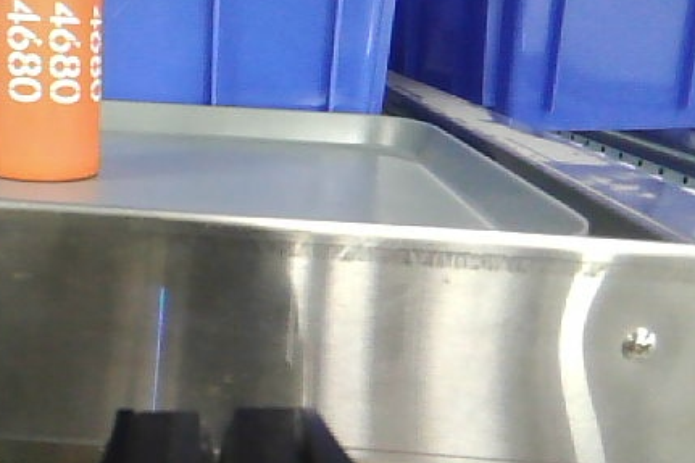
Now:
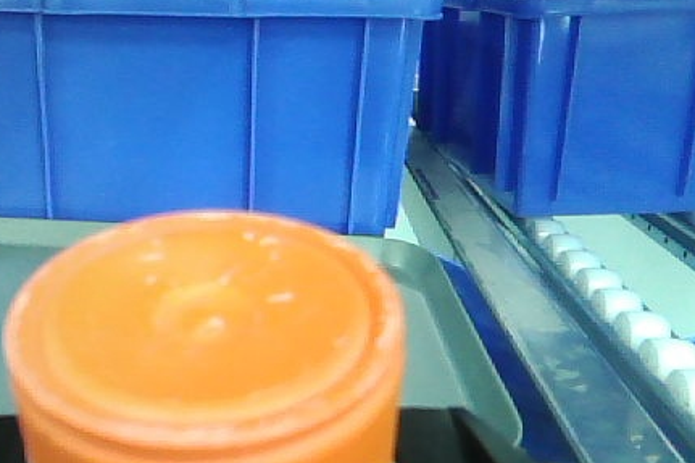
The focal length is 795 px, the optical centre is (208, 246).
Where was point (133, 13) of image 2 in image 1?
out of view
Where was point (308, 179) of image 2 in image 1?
[282, 46]
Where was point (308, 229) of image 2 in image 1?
moved
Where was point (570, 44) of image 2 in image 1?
out of view
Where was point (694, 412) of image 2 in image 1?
out of view
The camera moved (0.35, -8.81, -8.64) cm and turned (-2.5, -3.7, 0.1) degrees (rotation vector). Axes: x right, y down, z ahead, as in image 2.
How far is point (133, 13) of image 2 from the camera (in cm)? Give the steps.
Match in image 1: out of view, so can't triangulate
Estimated depth ≈ 48.4 cm
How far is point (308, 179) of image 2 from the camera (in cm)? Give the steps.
Match in image 1: (282, 46)
Lens distortion: small
Corrected for the turn = (282, 46) rotated by (2.5, 3.7, -0.1) degrees = (335, 7)
Shift in y = 7 - 179 = -172 px
Pixels from centre = 7 - 246 = -239 px
Depth = (focal length * move down - pixels from centre * move ahead) / shift = (795 * (-8.81) - (-239) * (-8.64)) / (-172) = (-7003.95 - 2064.96) / (-172) = -9068.91 / (-172) = 52.7 cm
